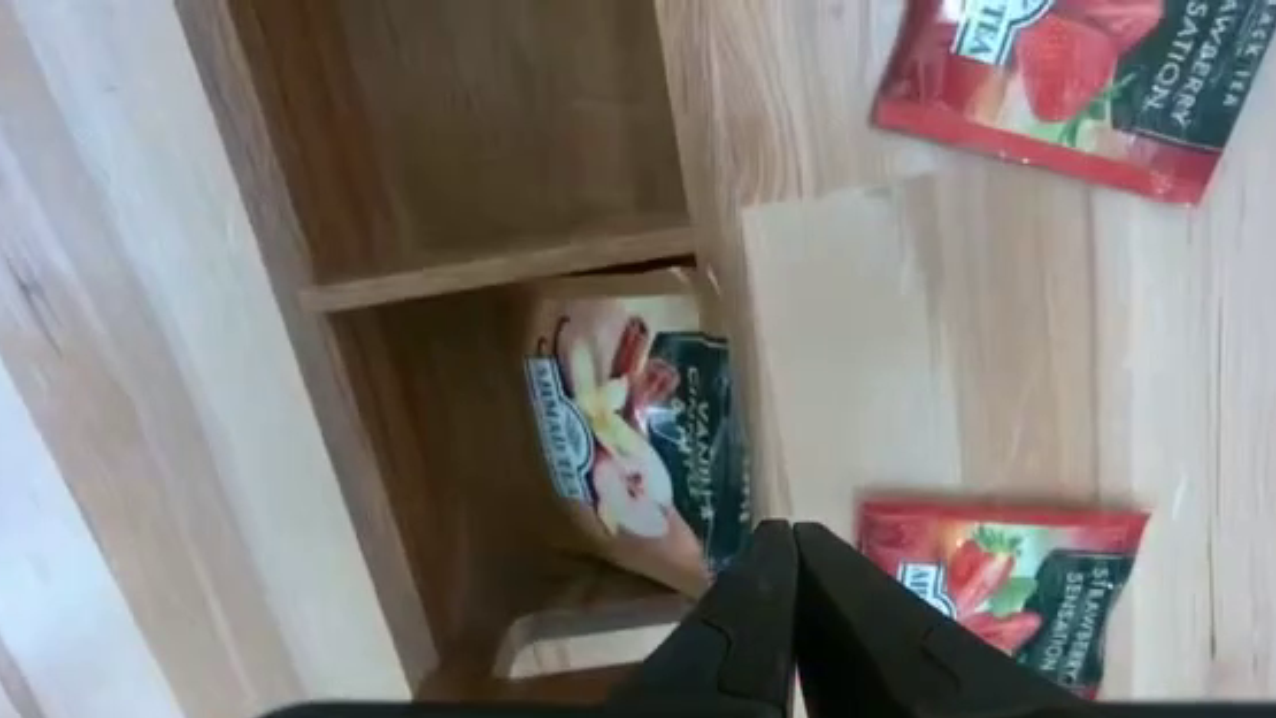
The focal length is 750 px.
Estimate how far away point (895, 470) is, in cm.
18.8
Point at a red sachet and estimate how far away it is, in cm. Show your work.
Pixel: (1008, 583)
Endpoints: (858, 525), (1114, 602)
Apparent size = sqrt((1114 - 858)**2 + (602 - 525)**2) = 267 px
True size ~ 7.3 cm
Distance = focal length * true size / apparent size = 750 * 7.3 / 267 = 20.5 cm
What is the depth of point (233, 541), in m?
0.190
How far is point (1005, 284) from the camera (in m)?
0.174
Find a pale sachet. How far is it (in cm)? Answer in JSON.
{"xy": [638, 438], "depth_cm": 14.5}
